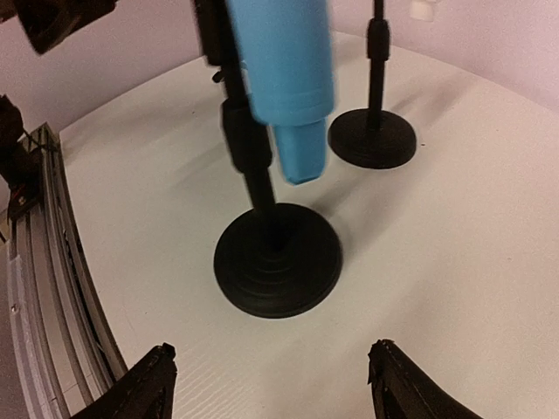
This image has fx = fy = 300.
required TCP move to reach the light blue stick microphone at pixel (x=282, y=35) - 0.4 cm to the right / 10.0 cm up / 3.6 cm forward.
